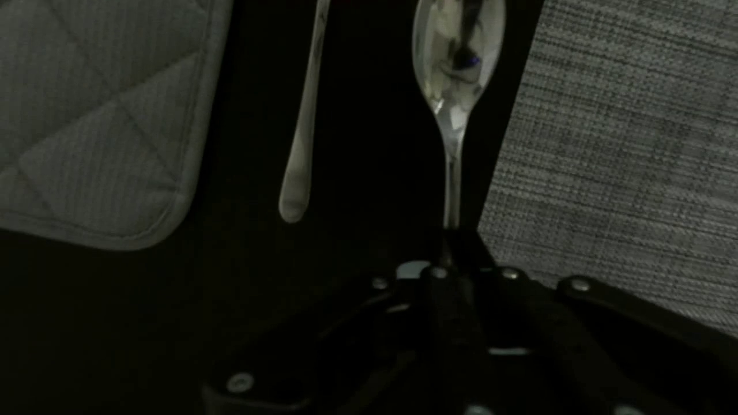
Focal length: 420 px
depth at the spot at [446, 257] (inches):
6
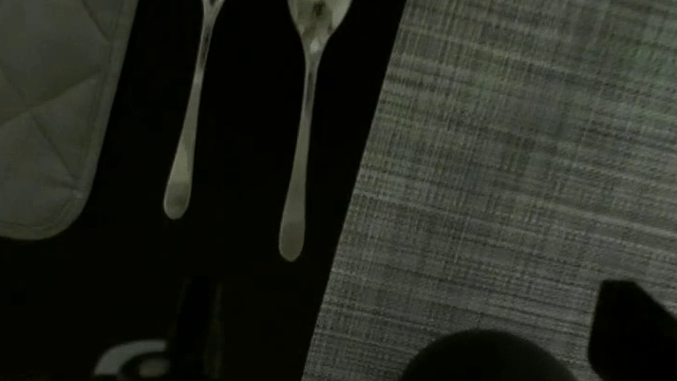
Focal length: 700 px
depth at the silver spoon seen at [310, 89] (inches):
14
